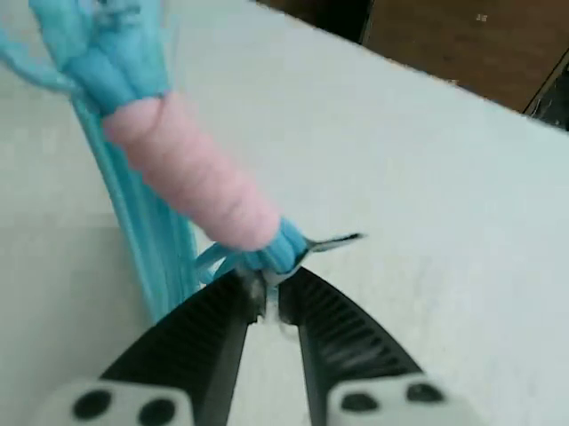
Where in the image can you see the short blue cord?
(267, 252)

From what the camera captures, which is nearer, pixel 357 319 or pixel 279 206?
pixel 357 319

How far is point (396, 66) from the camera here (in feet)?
1.547

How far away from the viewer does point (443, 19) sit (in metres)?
1.087

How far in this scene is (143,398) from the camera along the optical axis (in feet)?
0.245

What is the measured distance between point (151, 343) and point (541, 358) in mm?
271

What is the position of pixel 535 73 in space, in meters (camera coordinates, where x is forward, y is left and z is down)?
(1.073, -0.649, -0.375)

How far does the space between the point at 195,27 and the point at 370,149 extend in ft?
0.862

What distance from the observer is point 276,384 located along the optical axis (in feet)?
0.777

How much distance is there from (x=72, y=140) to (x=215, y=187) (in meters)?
0.303

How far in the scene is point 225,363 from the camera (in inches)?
3.83

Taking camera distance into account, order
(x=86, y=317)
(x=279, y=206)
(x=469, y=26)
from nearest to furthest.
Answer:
(x=86, y=317) → (x=279, y=206) → (x=469, y=26)

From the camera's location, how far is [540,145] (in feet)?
1.343

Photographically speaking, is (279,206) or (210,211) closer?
(210,211)

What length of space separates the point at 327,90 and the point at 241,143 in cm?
12.5

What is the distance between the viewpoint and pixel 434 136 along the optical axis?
1.307 feet

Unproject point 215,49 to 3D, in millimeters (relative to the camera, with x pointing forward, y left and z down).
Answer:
(449, 86, -184)

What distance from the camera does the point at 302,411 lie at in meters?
0.229
